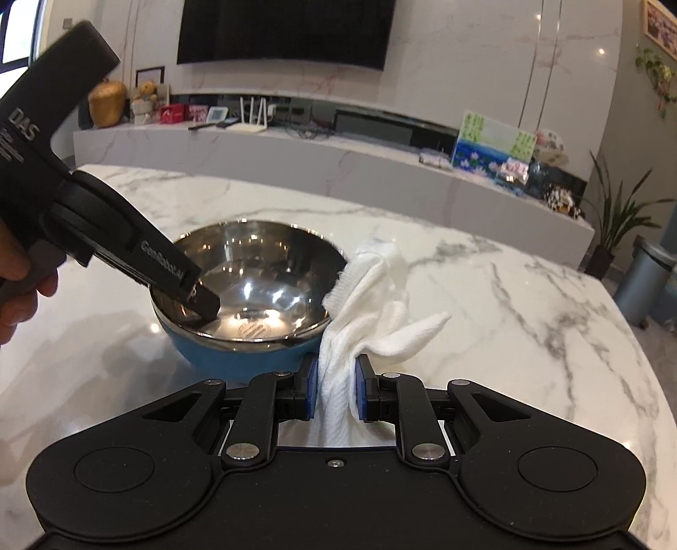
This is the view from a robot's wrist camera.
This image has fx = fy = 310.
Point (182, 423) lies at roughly 0.06 m from the camera.
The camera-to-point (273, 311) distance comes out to 0.20 m.
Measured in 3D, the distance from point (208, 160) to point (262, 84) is 0.51 m.
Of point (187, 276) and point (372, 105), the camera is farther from point (372, 105).
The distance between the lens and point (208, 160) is 1.46 m.
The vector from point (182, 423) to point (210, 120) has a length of 1.90 m.
